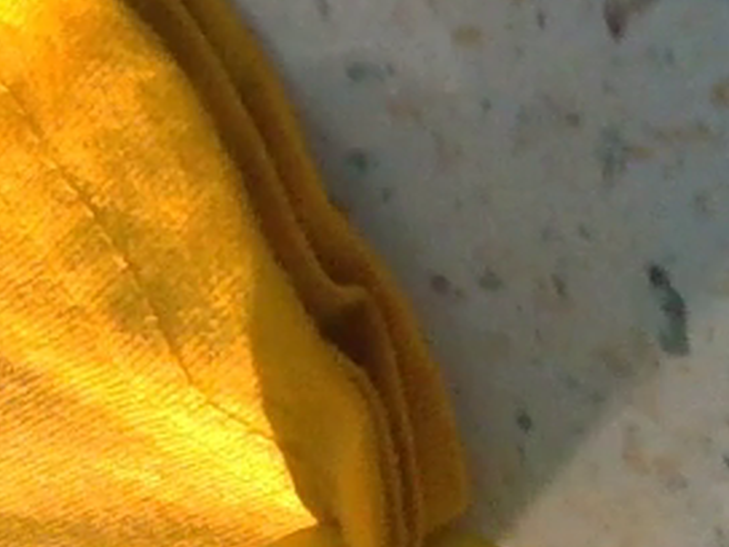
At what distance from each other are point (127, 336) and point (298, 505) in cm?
2.1

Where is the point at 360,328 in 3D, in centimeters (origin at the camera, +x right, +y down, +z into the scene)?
(0.0, 0.4, 8.5)

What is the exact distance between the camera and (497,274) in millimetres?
84

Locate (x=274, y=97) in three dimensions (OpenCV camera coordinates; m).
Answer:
(-0.007, -0.014, 0.080)

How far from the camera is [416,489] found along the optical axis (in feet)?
0.28

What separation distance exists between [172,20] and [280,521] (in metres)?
0.04

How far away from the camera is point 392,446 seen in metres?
0.09

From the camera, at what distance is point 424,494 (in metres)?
0.09

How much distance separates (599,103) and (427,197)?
0.01 metres

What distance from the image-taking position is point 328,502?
0.09 meters

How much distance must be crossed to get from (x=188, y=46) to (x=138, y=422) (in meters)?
0.03

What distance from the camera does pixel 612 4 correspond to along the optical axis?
0.07 meters

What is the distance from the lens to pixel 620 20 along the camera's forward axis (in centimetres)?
7.4

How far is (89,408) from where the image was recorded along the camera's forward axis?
93 millimetres

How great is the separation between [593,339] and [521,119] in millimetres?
19

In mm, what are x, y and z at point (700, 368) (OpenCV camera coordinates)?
(27, 7, 83)

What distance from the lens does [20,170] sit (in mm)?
86

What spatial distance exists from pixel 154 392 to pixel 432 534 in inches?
1.04
